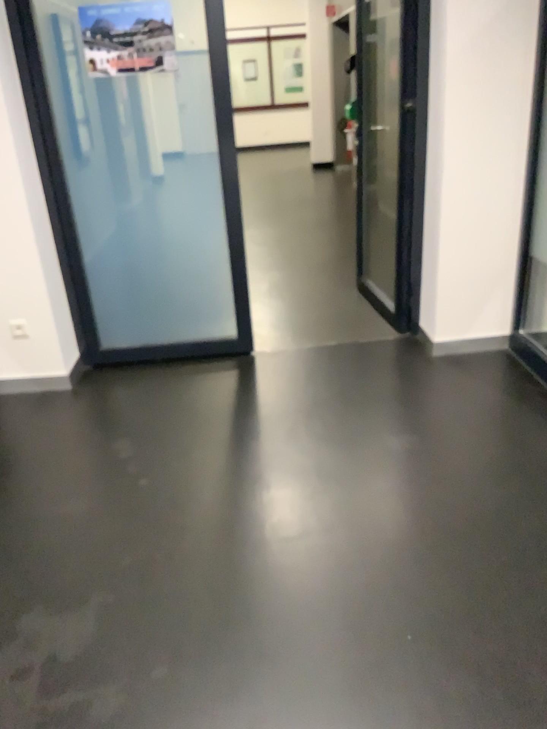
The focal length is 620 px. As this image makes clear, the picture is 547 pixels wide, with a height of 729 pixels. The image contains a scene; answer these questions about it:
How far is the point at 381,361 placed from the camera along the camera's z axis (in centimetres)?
320

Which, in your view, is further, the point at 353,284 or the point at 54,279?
the point at 353,284

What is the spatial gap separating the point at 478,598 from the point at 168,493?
1.13m

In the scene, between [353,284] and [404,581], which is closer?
[404,581]

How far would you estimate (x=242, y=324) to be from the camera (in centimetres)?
335

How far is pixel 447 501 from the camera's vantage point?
2135mm

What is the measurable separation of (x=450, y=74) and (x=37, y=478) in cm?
247

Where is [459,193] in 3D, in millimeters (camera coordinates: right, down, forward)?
(877, -766, 2895)

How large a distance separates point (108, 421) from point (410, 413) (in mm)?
1363

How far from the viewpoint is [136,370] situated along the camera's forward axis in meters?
3.32

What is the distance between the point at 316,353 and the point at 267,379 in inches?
15.2

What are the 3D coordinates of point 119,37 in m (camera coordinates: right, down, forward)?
(-0.69, -1.45, 2.80)

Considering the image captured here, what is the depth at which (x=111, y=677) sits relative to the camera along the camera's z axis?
1593mm

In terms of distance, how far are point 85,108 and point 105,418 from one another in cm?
147

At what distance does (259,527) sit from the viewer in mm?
2086

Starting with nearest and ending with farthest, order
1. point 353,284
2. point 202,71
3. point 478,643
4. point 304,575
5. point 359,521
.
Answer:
point 478,643 < point 304,575 < point 359,521 < point 202,71 < point 353,284

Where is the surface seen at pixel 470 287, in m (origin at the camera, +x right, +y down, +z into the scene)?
(0.99, -0.35, 3.09)

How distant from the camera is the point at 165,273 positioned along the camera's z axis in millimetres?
3309

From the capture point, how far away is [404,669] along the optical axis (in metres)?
1.55

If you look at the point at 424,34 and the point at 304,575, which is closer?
the point at 304,575

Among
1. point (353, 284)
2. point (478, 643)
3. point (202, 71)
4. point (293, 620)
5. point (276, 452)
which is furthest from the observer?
point (353, 284)

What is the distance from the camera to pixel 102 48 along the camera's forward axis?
281 cm

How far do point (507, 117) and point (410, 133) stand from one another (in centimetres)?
49
